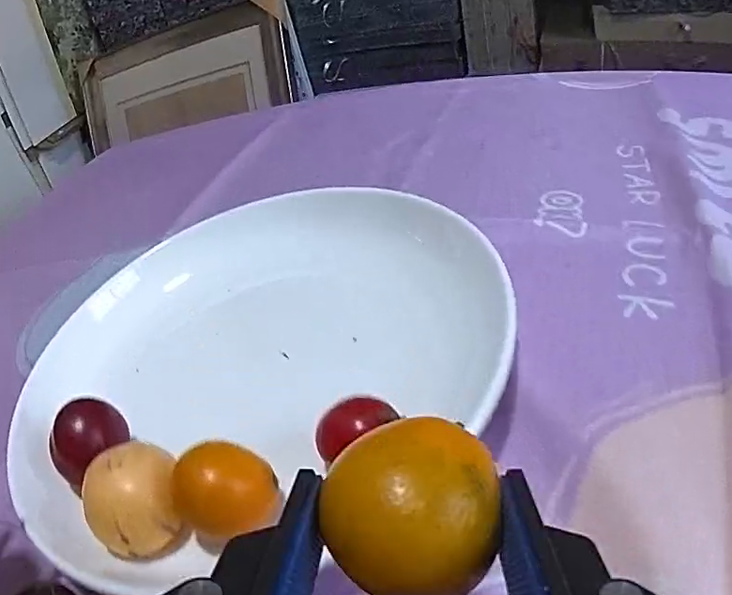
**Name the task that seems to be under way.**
Moving fruit with a gripper

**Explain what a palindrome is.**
A palindrome is a word or phrase that reads the same backwards as forwards.

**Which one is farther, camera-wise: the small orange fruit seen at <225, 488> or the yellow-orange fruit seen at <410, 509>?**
small orange fruit

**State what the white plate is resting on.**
The white plate is on a table covered with a purple cloth.

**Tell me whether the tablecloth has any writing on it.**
Yes, the tablecloth has writing on it.

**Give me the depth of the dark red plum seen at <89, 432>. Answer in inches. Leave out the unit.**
8.9

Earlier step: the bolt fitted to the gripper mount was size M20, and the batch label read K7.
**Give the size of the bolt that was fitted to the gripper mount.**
M20

